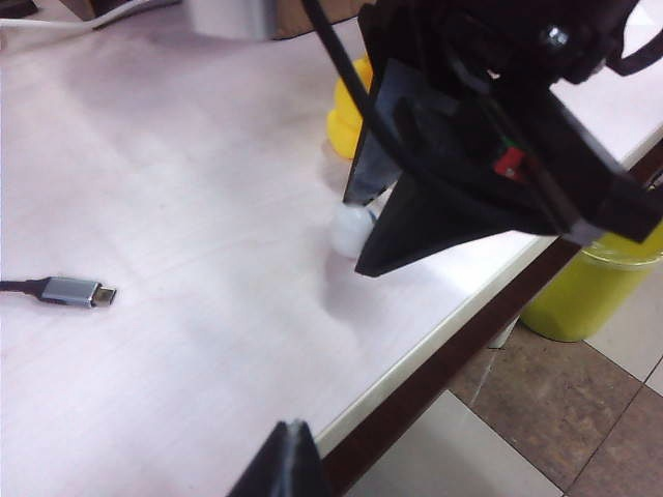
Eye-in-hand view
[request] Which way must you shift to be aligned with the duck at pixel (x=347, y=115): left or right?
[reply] Right.
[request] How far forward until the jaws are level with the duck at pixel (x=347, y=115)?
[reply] 7.1 in.
